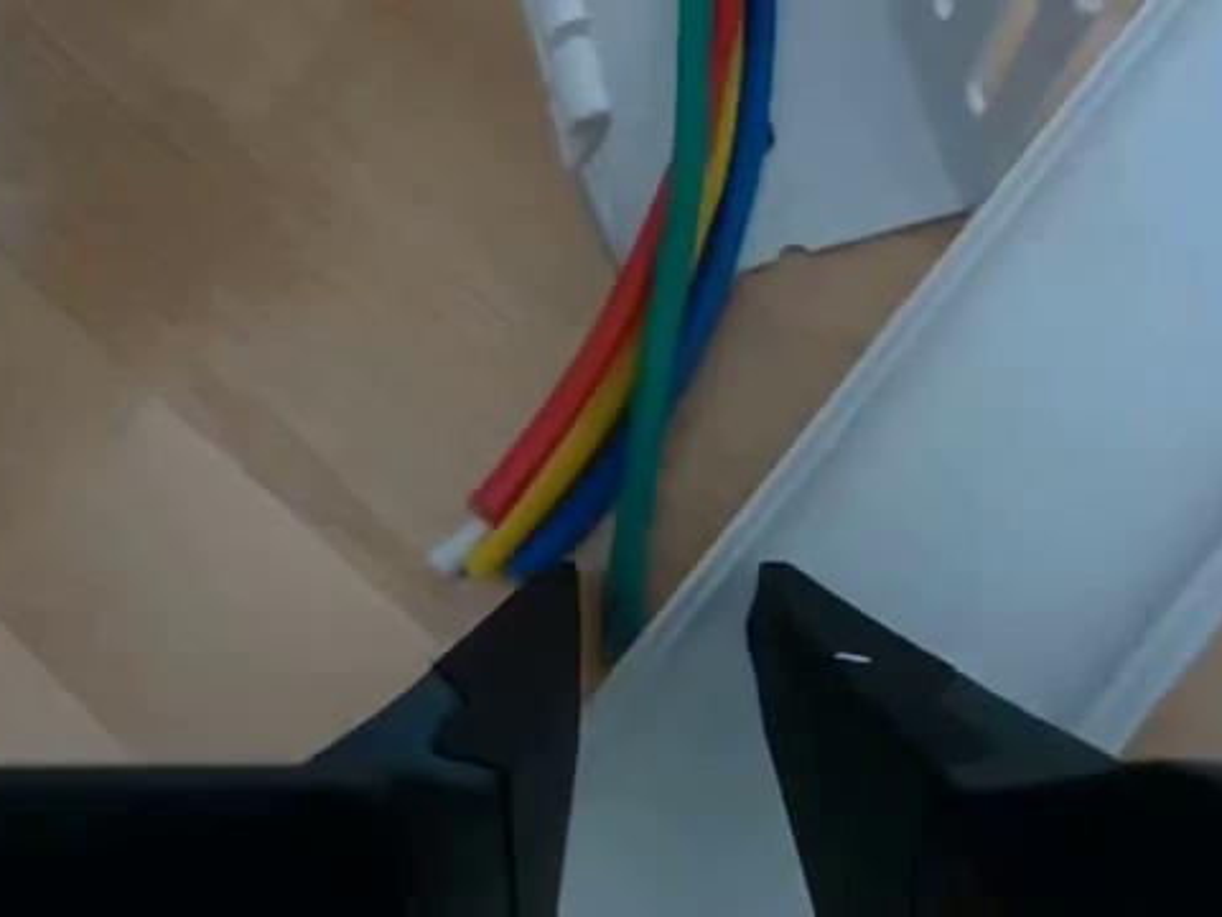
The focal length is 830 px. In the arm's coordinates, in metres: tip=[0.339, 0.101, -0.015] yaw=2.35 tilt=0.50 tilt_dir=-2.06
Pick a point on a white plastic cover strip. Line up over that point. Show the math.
White plastic cover strip: at (1065, 459)
Spot straight below the gripper: (659, 603)
Offset right in the picture ≈ 0.048 m
Offset up in the picture ≈ 0.017 m
Picture right, in the arm's axes = (cos(yaw), sin(yaw)) = (cos(2.35), sin(2.35)) = (-0.703, 0.711)
Picture up, in the arm's axes = (-sin(yaw), cos(yaw)) = (-0.711, -0.703)
Move = offset right · picture right + offset up · picture up = 0.048 · (-0.703, 0.711) + 0.017 · (-0.711, -0.703) = (-0.046, 0.022) m
New position = tip + move = (0.339, 0.101) + (-0.046, 0.022) = (0.293, 0.123) m
Length of the move = √((-0.046)² + 0.022²) = 0.051 m
Lined up before the move (within 0.02 m)? 0.051 ≥ 0.02, so no
